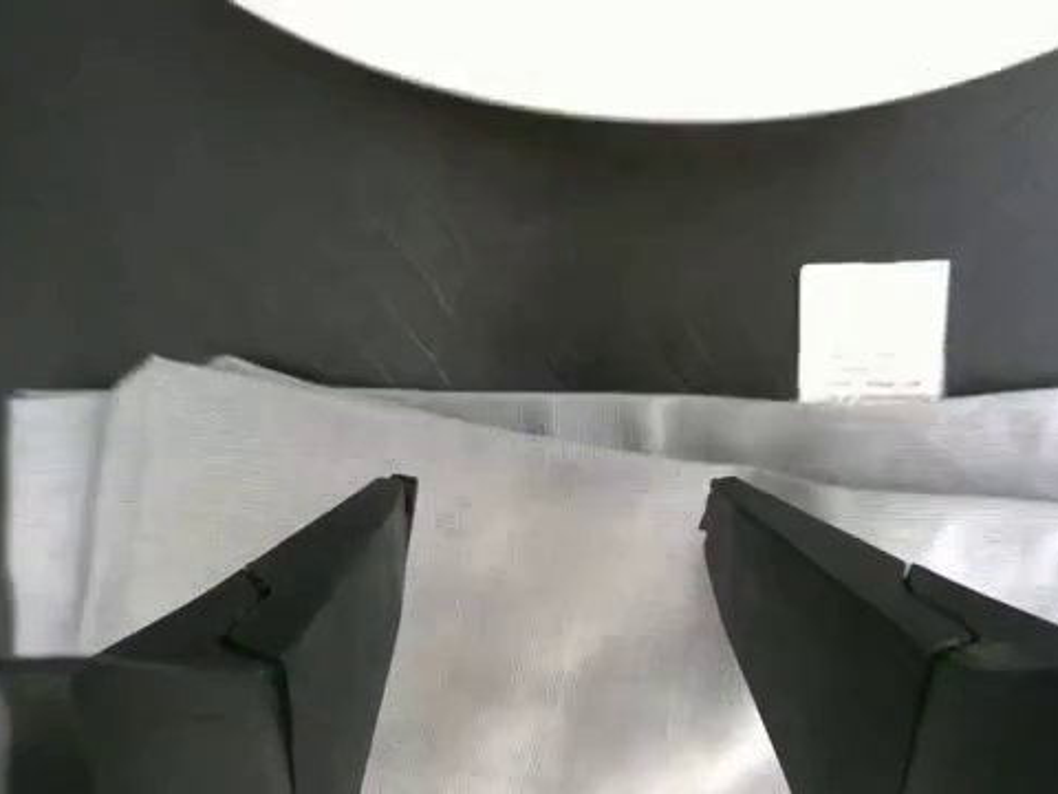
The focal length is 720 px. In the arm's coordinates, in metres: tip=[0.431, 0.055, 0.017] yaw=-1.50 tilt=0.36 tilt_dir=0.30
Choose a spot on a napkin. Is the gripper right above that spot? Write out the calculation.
Napkin: pixel (554, 640)
Where the gripper would land: (572, 504)
Gap right in the image ≈ -0.003 m
Gap up in the image ≈ -0.025 m
Image right, in the arm's axes = (cos(yaw), sin(yaw)) = (cos(-1.50), sin(-1.50)) = (0.071, -0.997)
Image up, in the arm's axes = (-sin(yaw), cos(yaw)) = (0.997, 0.071)
Move = gap right * image right + gap up * image up = -0.003 * (0.071, -0.997) + (-0.025) * (0.997, 0.071) = (-0.025, 0.001) m
New position = tip + move = (0.431, 0.055) + (-0.025, 0.001) = (0.406, 0.056) m
Length of the move = sqrt((-0.025)^2 + 0.001^2) = 0.025 m
Lined up (within 0.02 m)? 0.025 >= 0.02, so no
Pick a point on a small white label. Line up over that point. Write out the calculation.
Small white label: pixel (873, 334)
Where the gripper would land: (572, 504)
Gap right in the image ≈ 0.053 m
Gap up in the image ≈ 0.029 m
Image right, in the arm's axes = (cos(yaw), sin(yaw)) = (cos(-1.50), sin(-1.50)) = (0.071, -0.997)
Image up, in the arm's axes = (-sin(yaw), cos(yaw)) = (0.997, 0.071)
Move = gap right * image right + gap up * image up = 0.053 * (0.071, -0.997) + 0.029 * (0.997, 0.071) = (0.033, -0.051) m
New position = tip + move = (0.431, 0.055) + (0.033, -0.051) = (0.464, 0.004) m
Length of the move = sqrt(0.033^2 + (-0.051)^2) = 0.061 m
Lined up already (within 0.02 m)? 0.061 >= 0.02, so no
